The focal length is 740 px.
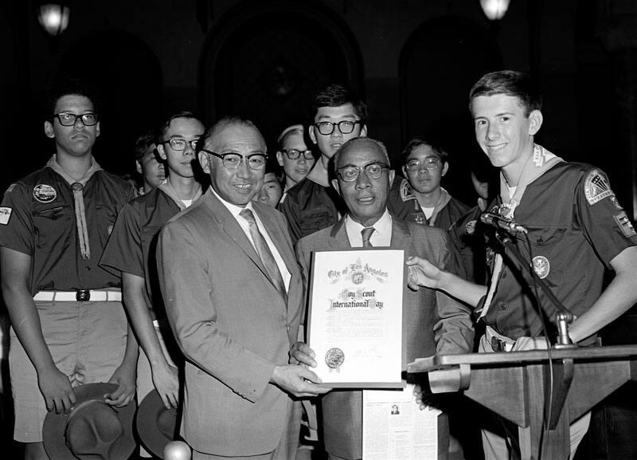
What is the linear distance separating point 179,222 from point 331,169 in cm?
119

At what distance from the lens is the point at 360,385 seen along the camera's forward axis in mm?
2771

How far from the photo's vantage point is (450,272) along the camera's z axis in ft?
10.4

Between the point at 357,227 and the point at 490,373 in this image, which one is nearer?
the point at 490,373

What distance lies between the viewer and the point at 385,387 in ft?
9.09

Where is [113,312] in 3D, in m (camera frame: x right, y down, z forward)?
(-1.06, 0.42, 3.82)

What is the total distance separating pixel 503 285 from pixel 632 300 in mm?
503

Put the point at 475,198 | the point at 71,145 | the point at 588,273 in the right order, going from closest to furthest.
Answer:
the point at 588,273
the point at 71,145
the point at 475,198

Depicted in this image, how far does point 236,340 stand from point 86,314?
4.11 feet

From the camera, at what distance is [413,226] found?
10.7ft

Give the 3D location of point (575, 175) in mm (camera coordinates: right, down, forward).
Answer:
(948, -200, 2734)

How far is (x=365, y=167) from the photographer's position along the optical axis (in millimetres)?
3221

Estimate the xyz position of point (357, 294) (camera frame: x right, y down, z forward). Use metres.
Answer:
(0.15, 0.25, 2.90)

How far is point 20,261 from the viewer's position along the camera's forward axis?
11.8ft

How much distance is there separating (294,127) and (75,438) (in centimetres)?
238

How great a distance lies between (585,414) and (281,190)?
2755 mm

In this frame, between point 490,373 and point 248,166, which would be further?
point 248,166

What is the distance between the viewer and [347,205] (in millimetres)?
3254

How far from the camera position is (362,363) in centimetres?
279

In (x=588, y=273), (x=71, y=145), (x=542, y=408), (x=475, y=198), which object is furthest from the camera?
(x=475, y=198)

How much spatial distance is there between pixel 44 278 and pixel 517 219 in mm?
2295

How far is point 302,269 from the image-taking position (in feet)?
10.6

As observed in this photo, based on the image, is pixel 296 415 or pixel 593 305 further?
pixel 296 415
